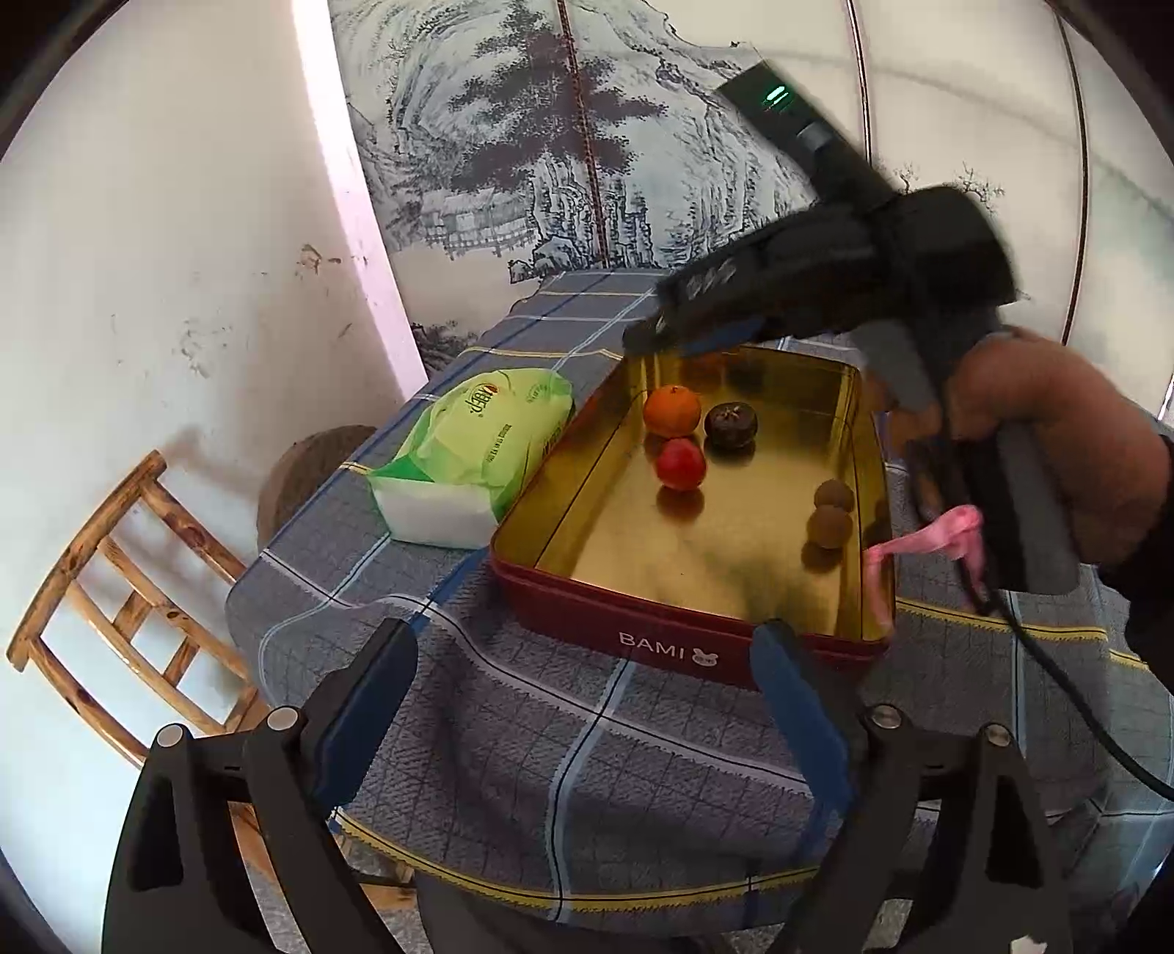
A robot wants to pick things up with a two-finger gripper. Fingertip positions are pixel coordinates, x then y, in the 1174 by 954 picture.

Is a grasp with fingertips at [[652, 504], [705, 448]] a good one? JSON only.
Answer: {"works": true}

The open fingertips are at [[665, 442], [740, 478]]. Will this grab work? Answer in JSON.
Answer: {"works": false, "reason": "slips"}

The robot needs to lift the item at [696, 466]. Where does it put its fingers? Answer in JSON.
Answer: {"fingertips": [[638, 474], [722, 476]]}

